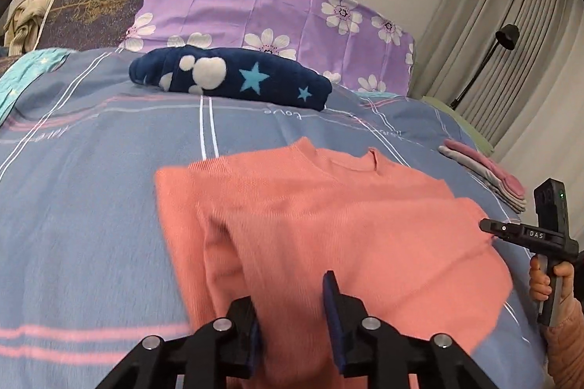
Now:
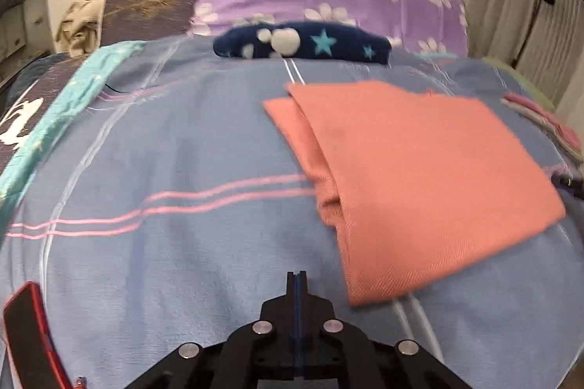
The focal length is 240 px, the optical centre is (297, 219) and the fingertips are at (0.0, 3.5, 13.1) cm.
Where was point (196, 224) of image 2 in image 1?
[73, 383]
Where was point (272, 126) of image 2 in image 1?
[157, 222]
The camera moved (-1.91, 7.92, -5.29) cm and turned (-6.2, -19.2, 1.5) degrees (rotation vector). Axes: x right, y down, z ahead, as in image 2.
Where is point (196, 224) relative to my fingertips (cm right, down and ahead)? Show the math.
In image 1: (73, 383)
Lens distortion: too large to triangulate
Depth ≈ 15.4 cm
Right of the camera ≈ -6.9 cm
Down from the camera ≈ 0.4 cm
From the fingertips = (right, down, depth) - fingertips = (-6.9, 0.4, 15.4) - (0.0, 3.5, 13.1) = (-6.9, -3.1, 2.3) cm
Would closing now pinch that exact spot? no
